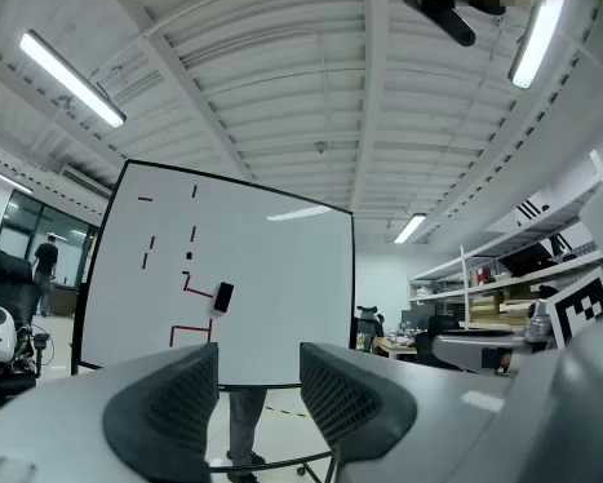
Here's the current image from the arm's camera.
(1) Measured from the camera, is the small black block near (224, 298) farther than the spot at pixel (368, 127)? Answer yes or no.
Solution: no
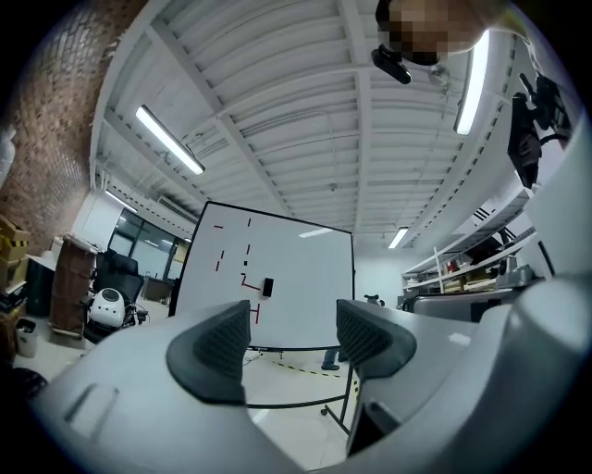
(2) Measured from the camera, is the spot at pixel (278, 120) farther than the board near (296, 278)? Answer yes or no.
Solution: yes
